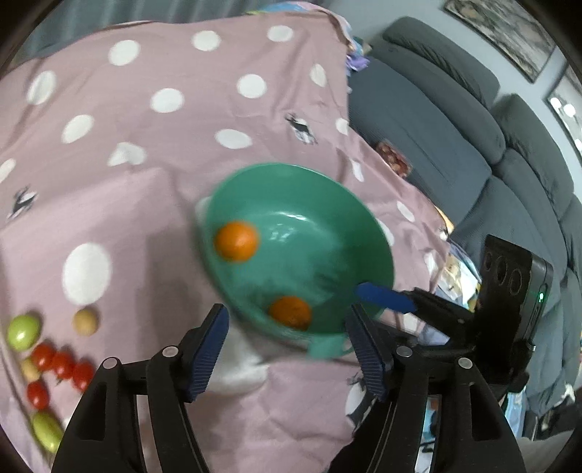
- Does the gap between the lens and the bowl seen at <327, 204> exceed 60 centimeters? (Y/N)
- N
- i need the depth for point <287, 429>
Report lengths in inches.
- 6.3 inches
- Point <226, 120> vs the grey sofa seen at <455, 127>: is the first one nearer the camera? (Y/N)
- Y
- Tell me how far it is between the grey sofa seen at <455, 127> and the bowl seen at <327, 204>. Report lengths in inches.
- 28.8 inches
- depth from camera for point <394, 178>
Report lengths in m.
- 0.577 meters
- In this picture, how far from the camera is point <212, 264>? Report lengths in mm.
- 163 millimeters
